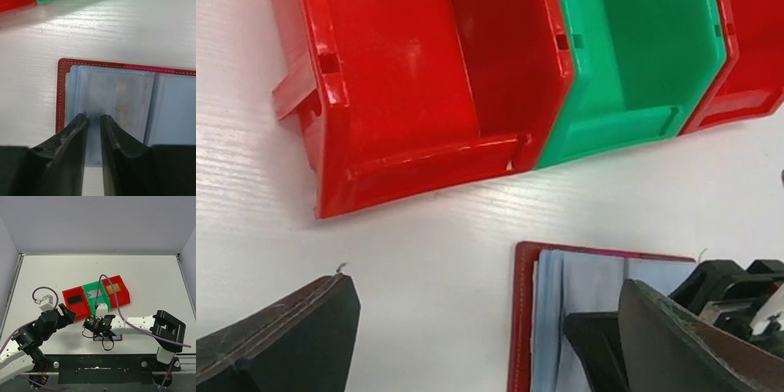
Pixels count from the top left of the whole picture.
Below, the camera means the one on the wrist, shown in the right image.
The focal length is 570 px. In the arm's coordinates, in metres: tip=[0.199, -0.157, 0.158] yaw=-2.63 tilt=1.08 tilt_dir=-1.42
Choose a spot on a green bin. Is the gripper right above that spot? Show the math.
Green bin: pixel (635, 49)
Where the gripper would land: (325, 279)
Gap right in the picture ~ 0.191 m
Gap up in the picture ~ 0.150 m
Picture right, in the arm's axes = (cos(yaw), sin(yaw)) = (cos(-2.63), sin(-2.63)) = (-0.872, -0.490)
Picture up, in the arm's axes = (-sin(yaw), cos(yaw)) = (0.490, -0.872)
Move = gap right * picture right + gap up * picture up = 0.191 * (-0.872, -0.490) + 0.150 * (0.490, -0.872) = (-0.093, -0.224) m
Target = tip + move = (0.199, -0.157) + (-0.093, -0.224) = (0.106, -0.381) m
Distance to move = sqrt((-0.093)**2 + (-0.224)**2) = 0.243 m
Lined up (within 0.02 m)? 0.243 >= 0.02, so no
